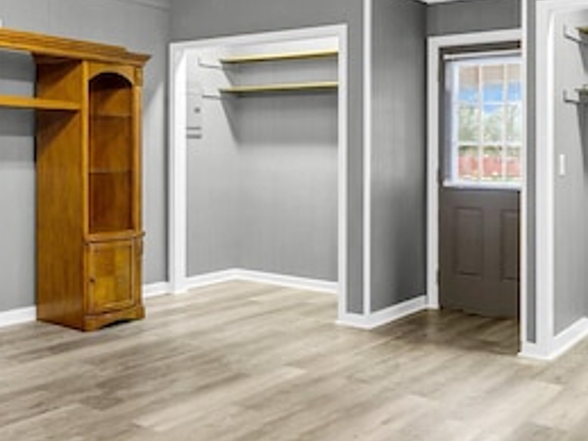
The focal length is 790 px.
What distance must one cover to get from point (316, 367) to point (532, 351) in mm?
1399

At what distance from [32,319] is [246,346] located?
5.31ft

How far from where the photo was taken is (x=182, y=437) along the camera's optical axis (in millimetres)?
3589

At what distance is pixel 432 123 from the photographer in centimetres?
659

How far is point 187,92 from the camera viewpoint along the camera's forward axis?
6.97 m

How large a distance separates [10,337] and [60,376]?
37.5 inches

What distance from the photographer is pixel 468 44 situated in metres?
6.44

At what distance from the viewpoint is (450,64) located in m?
6.57

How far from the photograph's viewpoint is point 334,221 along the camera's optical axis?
7.10 m

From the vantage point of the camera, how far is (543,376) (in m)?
4.91

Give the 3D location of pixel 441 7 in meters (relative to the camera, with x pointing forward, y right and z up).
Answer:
(6.49, 1.15, 1.71)

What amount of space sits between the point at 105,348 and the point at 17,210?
126cm

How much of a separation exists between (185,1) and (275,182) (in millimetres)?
1893

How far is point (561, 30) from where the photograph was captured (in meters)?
5.37

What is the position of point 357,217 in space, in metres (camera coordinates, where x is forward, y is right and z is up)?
(5.91, 0.43, 0.04)

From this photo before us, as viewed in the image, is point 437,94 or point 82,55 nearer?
point 82,55

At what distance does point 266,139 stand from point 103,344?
9.84 feet

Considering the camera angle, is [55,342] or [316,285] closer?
[55,342]

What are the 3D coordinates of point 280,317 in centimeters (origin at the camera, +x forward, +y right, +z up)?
(612, -13, -72)

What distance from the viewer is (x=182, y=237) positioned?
22.3ft
